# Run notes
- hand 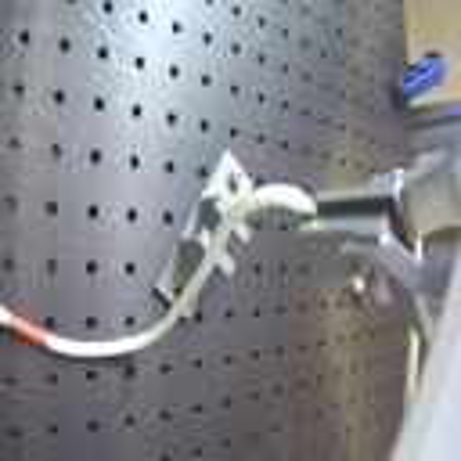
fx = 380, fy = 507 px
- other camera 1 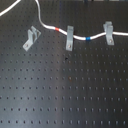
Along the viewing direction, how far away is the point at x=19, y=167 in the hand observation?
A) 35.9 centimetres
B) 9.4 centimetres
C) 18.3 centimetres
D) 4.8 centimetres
C
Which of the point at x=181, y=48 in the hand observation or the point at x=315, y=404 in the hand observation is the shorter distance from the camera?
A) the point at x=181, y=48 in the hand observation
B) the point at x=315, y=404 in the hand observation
A
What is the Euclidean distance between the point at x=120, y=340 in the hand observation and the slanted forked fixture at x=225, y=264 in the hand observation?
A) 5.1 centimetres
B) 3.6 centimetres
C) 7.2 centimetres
C
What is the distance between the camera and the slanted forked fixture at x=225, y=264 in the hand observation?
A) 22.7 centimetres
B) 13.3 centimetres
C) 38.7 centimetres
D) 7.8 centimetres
A
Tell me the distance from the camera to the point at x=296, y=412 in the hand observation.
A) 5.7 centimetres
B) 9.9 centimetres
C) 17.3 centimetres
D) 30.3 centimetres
D
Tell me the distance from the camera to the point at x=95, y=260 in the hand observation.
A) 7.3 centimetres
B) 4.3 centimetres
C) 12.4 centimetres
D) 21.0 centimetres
D
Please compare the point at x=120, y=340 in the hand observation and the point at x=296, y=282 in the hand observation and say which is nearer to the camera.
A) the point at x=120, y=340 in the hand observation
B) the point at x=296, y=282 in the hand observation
A
